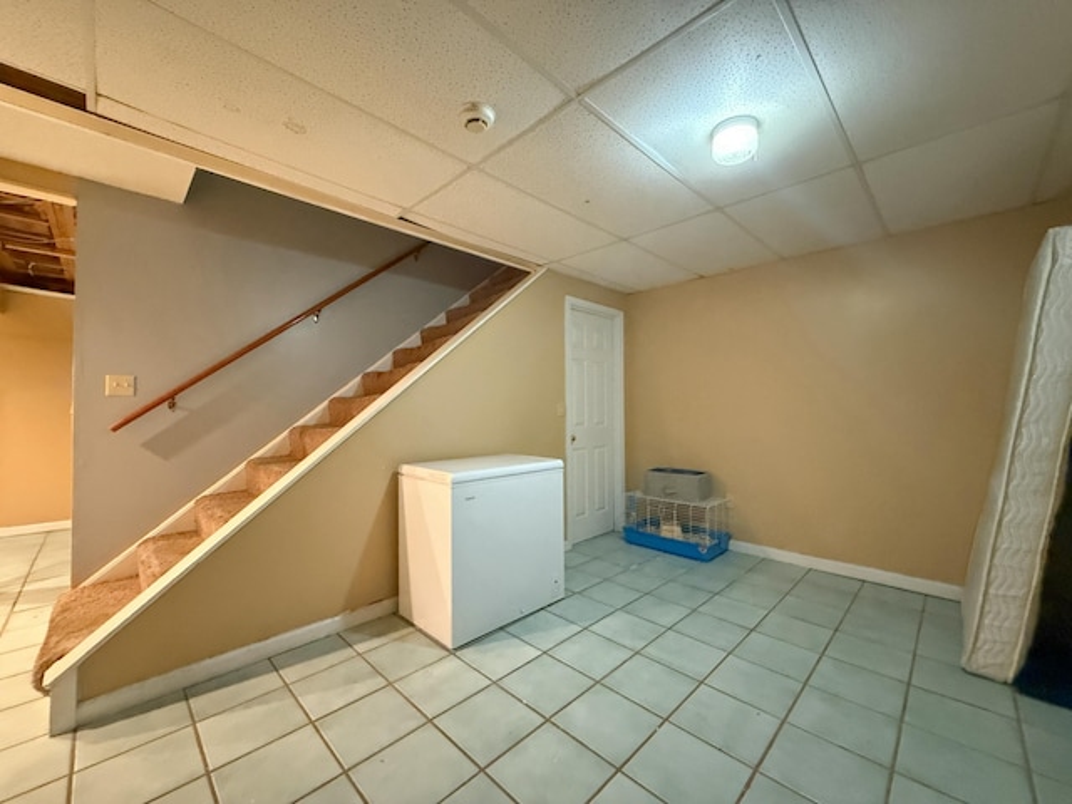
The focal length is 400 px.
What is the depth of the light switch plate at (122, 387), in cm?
243.9
